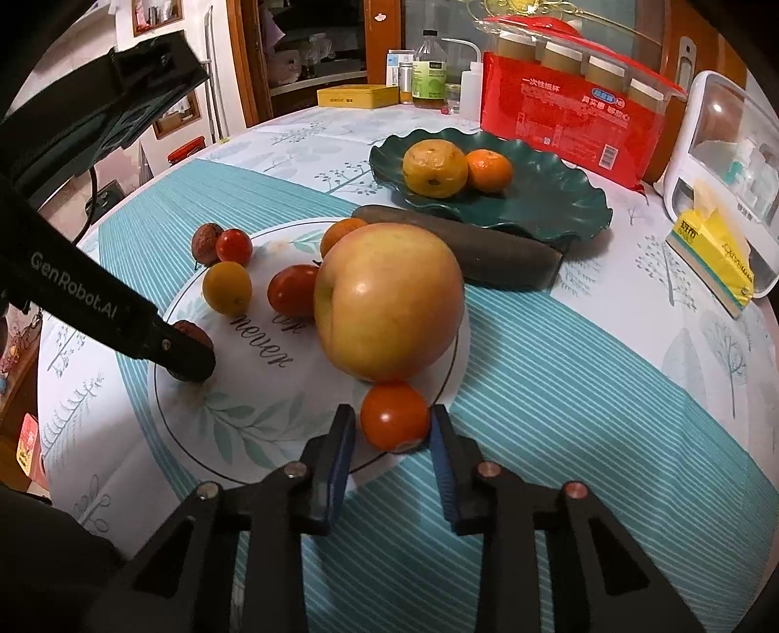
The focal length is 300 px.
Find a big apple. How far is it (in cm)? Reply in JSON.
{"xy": [389, 302], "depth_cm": 9.1}
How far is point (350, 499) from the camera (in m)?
0.109
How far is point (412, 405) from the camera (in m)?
0.110
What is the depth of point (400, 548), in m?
0.096
